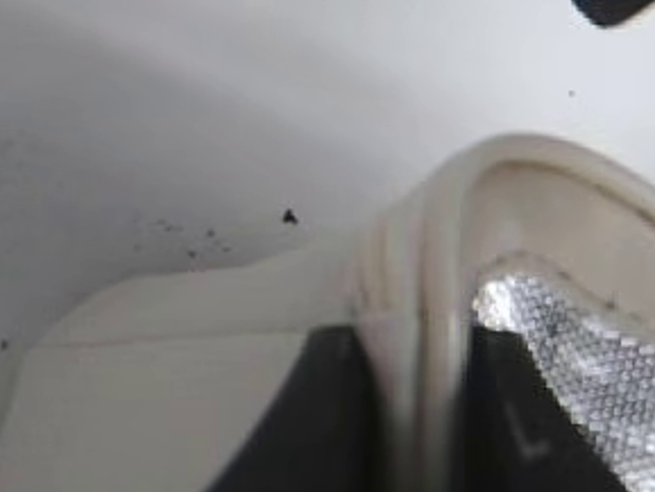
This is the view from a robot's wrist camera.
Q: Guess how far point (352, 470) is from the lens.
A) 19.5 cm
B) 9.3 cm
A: B)
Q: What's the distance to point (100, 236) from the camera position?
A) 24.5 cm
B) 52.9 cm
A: A)
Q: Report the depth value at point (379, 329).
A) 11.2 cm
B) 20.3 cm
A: A)
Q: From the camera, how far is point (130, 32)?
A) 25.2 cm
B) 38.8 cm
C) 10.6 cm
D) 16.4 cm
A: A)
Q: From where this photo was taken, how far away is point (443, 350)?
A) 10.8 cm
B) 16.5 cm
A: A)
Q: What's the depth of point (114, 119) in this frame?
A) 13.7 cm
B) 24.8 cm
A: B)
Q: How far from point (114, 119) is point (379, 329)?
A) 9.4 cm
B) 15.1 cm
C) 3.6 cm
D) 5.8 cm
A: B)
